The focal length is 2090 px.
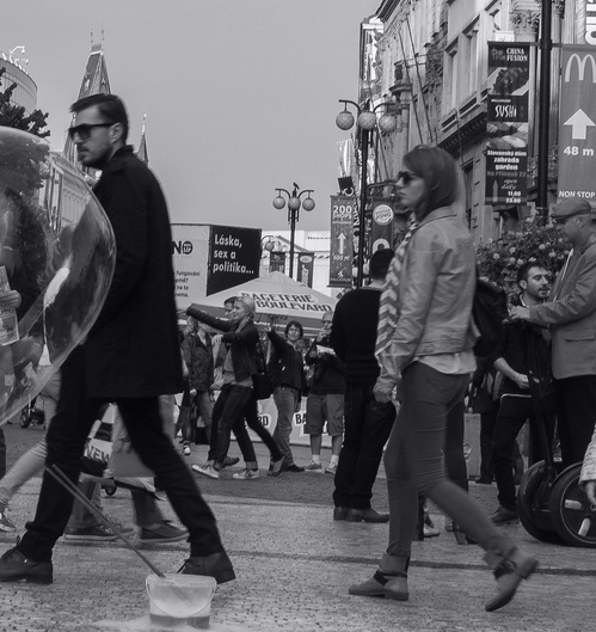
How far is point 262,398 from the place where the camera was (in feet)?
78.0

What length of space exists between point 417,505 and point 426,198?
52.4 inches

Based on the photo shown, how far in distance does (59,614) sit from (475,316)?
5.23m

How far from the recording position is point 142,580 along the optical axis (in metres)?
8.83

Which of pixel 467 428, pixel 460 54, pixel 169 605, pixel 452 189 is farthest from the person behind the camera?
pixel 460 54

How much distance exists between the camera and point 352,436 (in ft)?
46.5

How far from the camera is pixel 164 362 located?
824 centimetres

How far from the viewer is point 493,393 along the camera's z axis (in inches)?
658

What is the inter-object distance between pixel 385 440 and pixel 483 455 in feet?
15.7

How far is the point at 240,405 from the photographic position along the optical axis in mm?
21217

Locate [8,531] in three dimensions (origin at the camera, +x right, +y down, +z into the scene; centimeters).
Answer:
(-156, 116, 1129)

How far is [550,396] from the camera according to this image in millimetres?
12746

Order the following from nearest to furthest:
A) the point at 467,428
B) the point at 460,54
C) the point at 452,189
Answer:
the point at 452,189 < the point at 467,428 < the point at 460,54

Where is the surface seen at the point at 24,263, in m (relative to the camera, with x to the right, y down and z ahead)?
(-0.99, -0.19, 7.54)

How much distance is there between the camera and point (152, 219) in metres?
8.33

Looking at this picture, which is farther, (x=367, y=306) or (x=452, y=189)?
(x=367, y=306)

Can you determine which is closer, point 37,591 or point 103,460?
point 37,591

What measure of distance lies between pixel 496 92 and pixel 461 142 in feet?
82.3

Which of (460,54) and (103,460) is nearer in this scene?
(103,460)

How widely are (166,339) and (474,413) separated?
8550mm

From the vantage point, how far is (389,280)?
9.33 metres

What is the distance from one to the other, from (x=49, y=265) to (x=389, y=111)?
6870cm

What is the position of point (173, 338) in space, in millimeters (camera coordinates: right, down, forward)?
(-495, 90, 8316)
